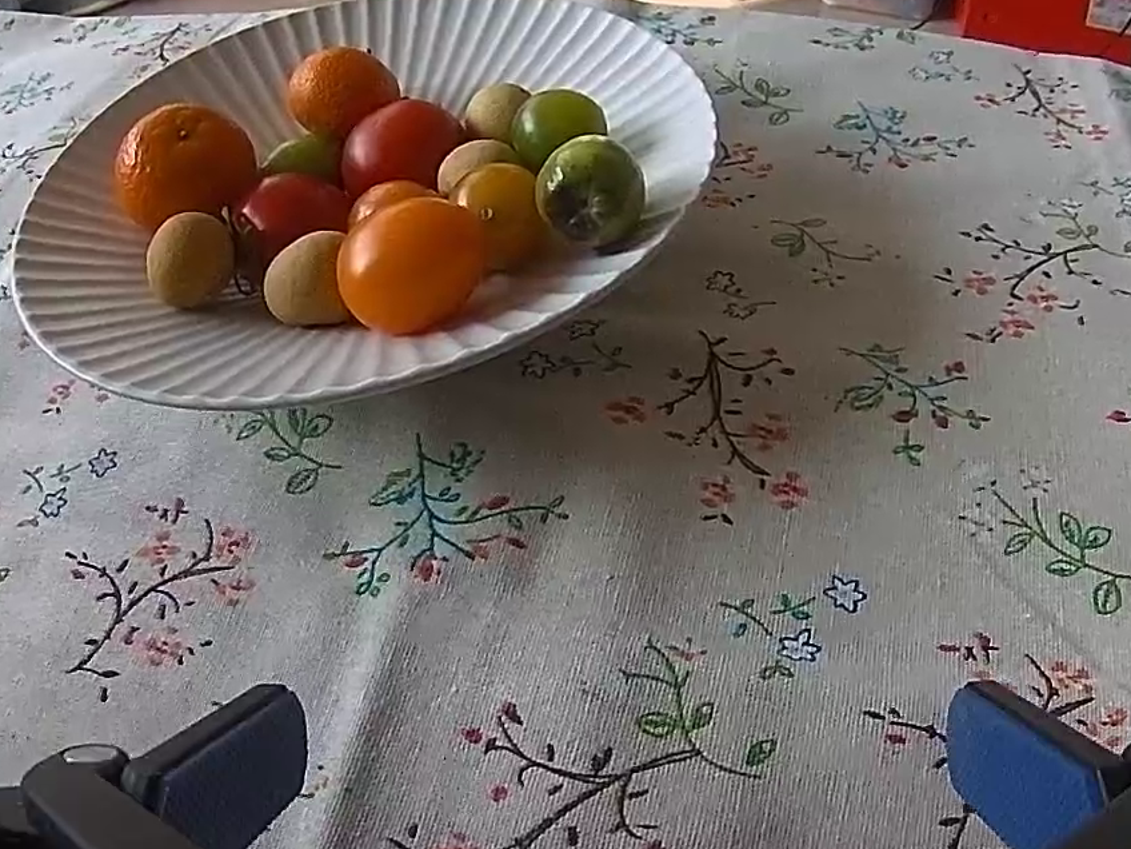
- If we cropped this photo down to only its left half, would the part of the white ribbed plate located at (88,309) still be in it?
- Yes
- If a sideways scanning beam hits the green fruit located at (592,194) after the orange tomato located at (415,260), is it travelling toward the right or left?
- Right
- To push the orange tomato located at (415,260) away from the green fruit located at (592,194), should I put my hand on the left or right side of the orange tomato located at (415,260), as seen from the camera?
- Right
